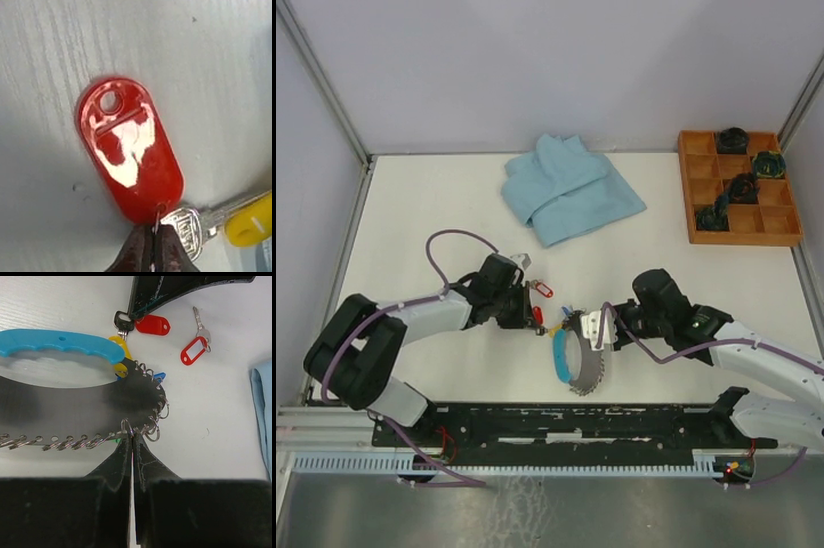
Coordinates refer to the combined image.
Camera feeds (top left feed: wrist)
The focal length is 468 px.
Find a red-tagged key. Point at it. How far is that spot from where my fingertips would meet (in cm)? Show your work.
Where the fingertips would meet: pixel (152, 232), depth ~ 14.9 cm
Red-tagged key: pixel (129, 143), depth ~ 13.1 cm
Ahead = object depth - fingertip depth = 13.1 - 14.9 = -1.8 cm
Right of the fingertips ~ -0.6 cm
Down from the fingertips ~ -2.7 cm
Total distance = sqrt(ahead**2 + right**2 + down**2) = sqrt((-1.8)**2 + (-0.6)**2 + (-2.7)**2) = 3.3 cm
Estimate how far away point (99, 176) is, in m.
0.13
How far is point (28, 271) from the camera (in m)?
0.13
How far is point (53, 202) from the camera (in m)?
0.13
